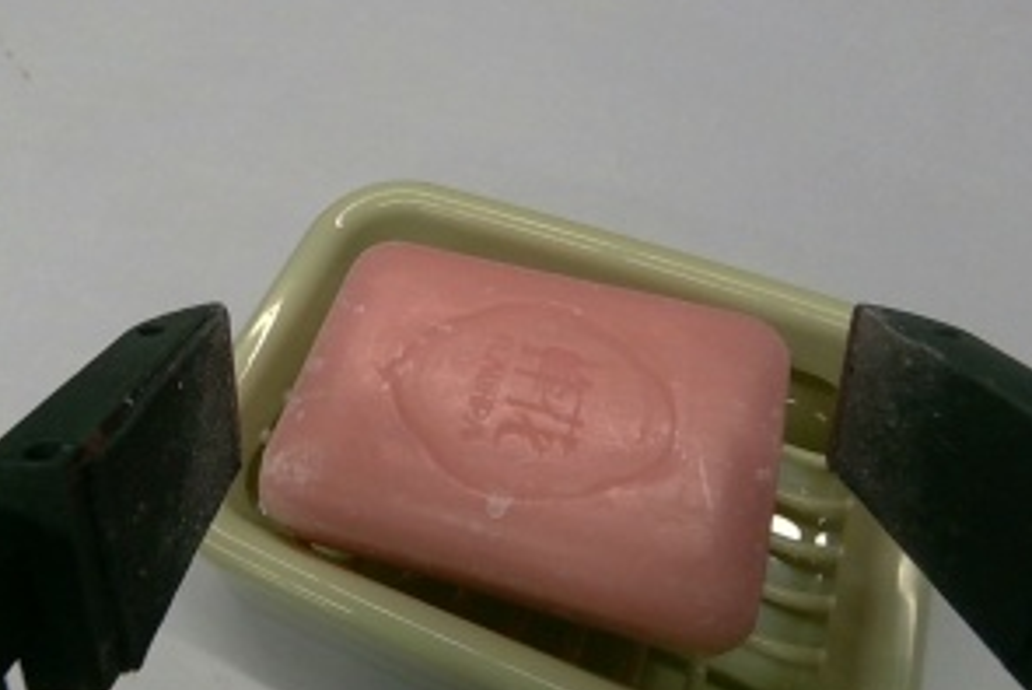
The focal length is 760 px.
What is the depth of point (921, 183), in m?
0.193
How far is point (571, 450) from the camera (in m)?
0.113
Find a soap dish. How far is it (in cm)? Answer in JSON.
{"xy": [820, 677], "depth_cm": 11.3}
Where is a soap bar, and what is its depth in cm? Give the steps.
Position in the image: (526, 443)
Edges: (293, 389), (771, 495)
Size in the image = sqrt((771 - 293)^2 + (495 - 389)^2) = 490 px
True size ≈ 7.5 cm
Depth = focal length * true size / size in the image = 760 * 7.5 / 490 = 11.6 cm
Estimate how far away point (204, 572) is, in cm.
15.1
